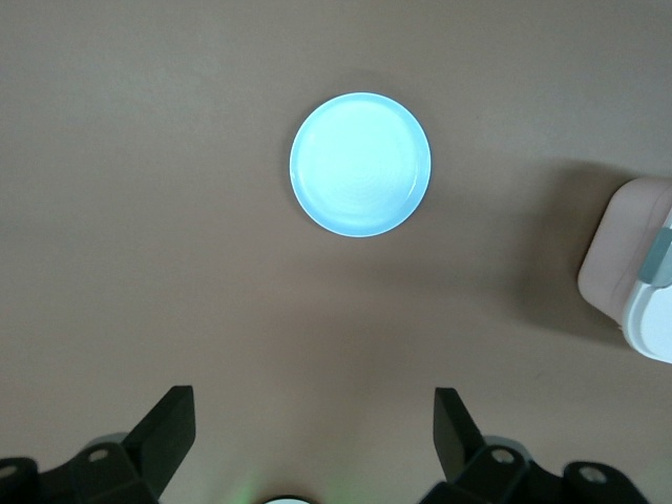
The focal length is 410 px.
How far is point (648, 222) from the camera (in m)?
0.489
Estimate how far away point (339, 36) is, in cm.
50.7
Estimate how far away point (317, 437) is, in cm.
66.4
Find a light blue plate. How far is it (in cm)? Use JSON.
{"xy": [360, 160], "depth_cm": 54.4}
